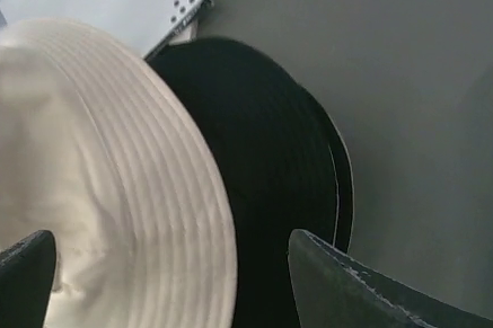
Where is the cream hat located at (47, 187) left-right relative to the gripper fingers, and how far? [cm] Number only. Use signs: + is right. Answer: -5.9
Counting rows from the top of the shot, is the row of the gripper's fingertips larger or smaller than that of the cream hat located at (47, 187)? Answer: larger
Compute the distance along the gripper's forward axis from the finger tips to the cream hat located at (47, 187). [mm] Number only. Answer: 50
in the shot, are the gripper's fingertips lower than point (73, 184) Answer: yes
